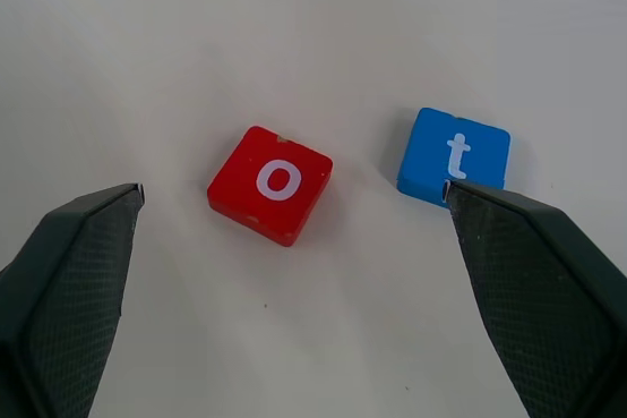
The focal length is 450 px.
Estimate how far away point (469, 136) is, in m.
0.163
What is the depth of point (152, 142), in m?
0.179
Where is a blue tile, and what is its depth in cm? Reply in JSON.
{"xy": [449, 147], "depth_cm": 16.2}
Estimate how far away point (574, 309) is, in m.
0.063
